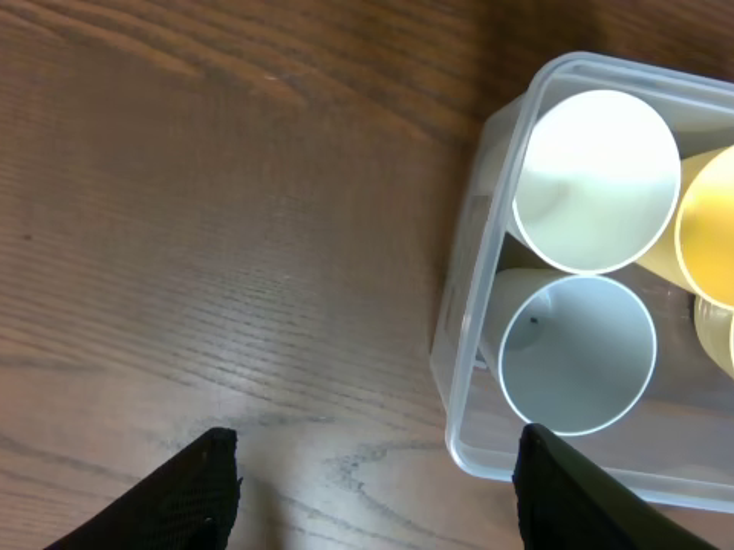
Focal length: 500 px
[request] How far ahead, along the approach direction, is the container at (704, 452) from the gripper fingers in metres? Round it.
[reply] The container lies ahead of the gripper tips, along the gripper axis, by 0.19 m.
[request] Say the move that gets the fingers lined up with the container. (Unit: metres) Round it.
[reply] Centering the claw on the container means moving it 0.24 m to the right and 0.19 m down.
